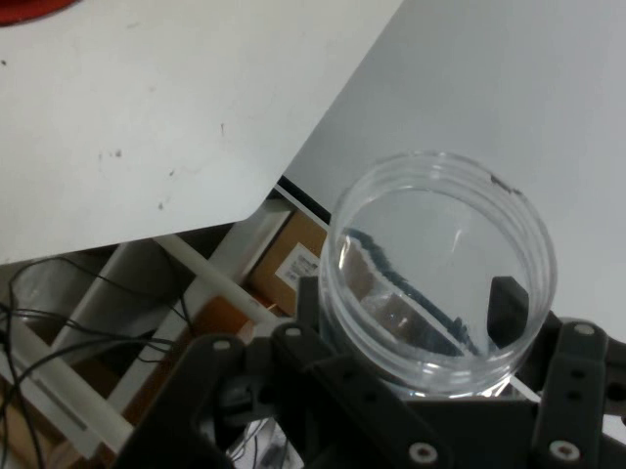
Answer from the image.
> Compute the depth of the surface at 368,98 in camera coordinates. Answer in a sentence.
The z-distance from the camera to the surface at 368,98 is 119.1 cm.
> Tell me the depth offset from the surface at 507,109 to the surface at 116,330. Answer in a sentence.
The surface at 116,330 sits deeper in the scene than the surface at 507,109, by 61.6 cm.
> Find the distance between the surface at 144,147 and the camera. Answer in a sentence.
In camera coordinates, the surface at 144,147 has a depth of 50.9 cm.
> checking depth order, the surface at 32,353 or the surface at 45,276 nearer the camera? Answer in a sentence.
Of the surface at 32,353 and the surface at 45,276, the lower depth value goes to the surface at 32,353.
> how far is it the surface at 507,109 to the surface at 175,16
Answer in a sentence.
Taking depth into account, the surface at 507,109 and the surface at 175,16 are 76.8 cm apart.
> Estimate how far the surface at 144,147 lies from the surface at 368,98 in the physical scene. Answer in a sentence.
distance from the surface at 368,98 to the surface at 144,147 is roughly 75.5 cm
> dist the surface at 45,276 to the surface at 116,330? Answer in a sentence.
The actual distance between the surface at 45,276 and the surface at 116,330 is close to 25.9 cm.
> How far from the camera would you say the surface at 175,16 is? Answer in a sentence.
In camera coordinates, the surface at 175,16 has a depth of 42.6 cm.
